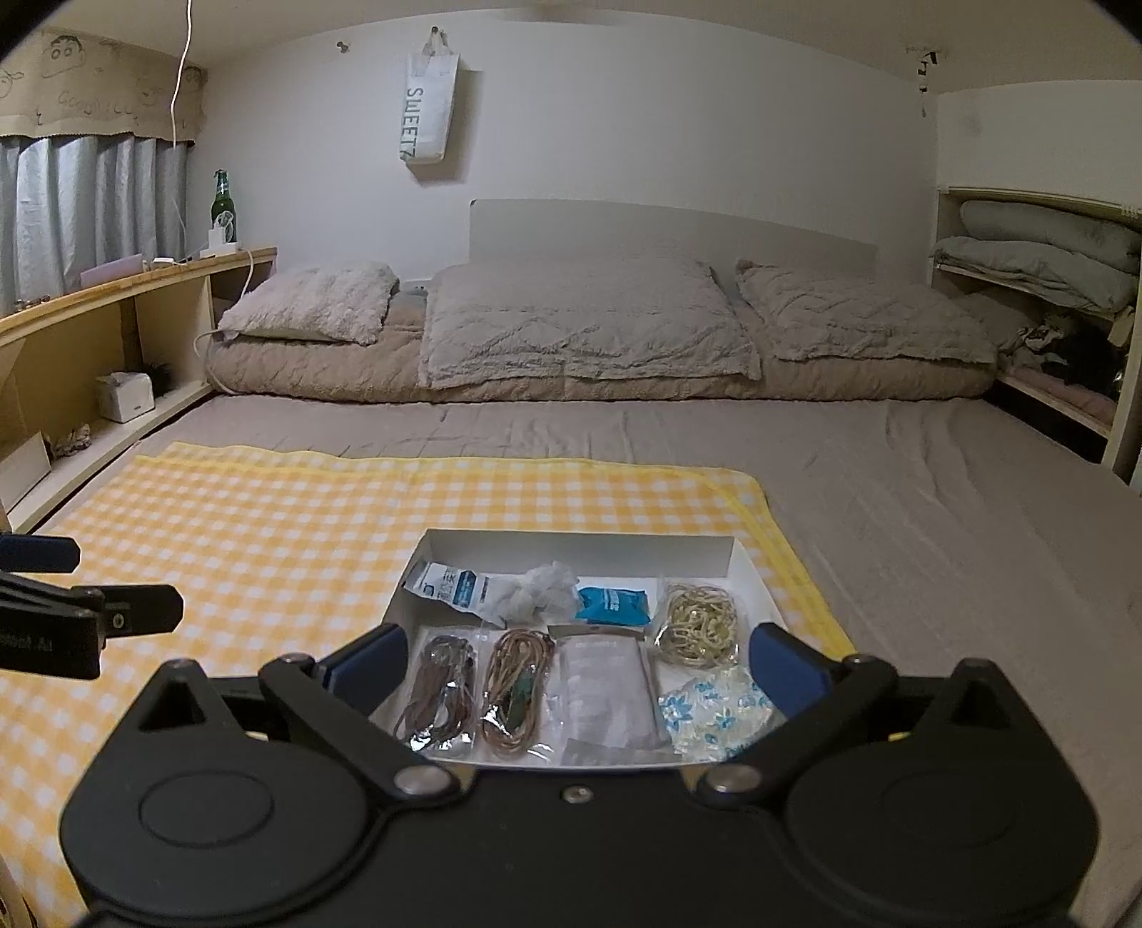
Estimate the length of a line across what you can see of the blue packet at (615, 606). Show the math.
True size: about 6.4 cm
Opposite edges: (580, 604), (649, 609)
Size in the image = sqrt((649 - 580)^2 + (609 - 604)^2) = 69 px
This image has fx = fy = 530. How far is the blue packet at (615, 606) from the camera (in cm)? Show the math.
Depth = focal length * true size / size in the image = 530 * 6.4 / 69 = 49.2 cm
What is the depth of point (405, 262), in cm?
124.9
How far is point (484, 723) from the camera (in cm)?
34.9
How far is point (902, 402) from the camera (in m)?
1.076
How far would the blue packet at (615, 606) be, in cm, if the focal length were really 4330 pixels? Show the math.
Depth = focal length * true size / size in the image = 4330 * 6.4 / 69 = 401.6 cm
